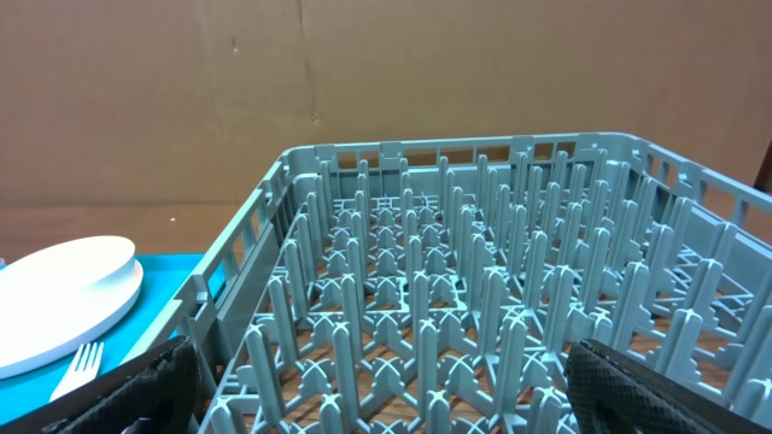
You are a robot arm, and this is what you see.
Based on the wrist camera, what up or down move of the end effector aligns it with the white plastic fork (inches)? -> Down: 7.1 inches
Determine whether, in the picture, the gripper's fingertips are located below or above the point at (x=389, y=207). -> Below
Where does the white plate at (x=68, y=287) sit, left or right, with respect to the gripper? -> Left
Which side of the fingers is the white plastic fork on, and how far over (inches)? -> Left: 9.8 inches
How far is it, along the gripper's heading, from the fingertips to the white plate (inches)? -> ~8.9 inches
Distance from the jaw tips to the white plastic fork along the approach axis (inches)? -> ~6.4 inches
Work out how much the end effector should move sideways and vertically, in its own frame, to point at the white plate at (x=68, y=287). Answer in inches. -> Left: 11.6 inches, down: 5.5 inches
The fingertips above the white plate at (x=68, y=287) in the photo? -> No
